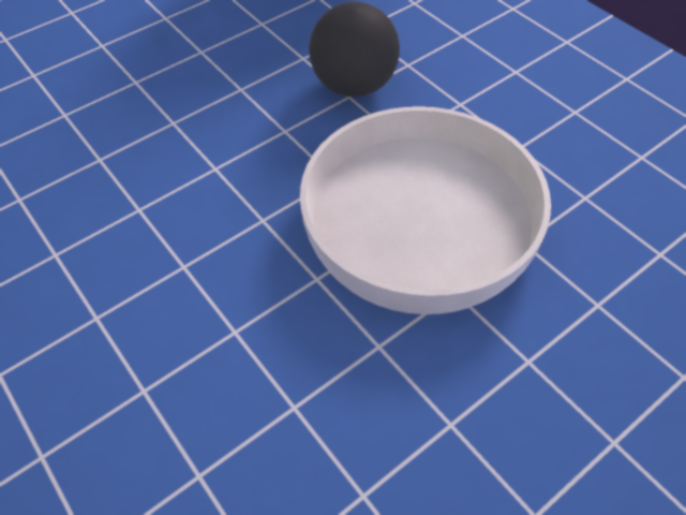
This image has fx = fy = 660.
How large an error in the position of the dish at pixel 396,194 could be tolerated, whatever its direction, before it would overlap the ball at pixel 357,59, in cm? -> 1.9
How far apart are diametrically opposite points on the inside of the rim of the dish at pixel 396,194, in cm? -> 8.7
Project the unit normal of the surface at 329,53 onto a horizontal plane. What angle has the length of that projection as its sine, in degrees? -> 62
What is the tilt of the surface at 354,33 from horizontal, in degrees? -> 35
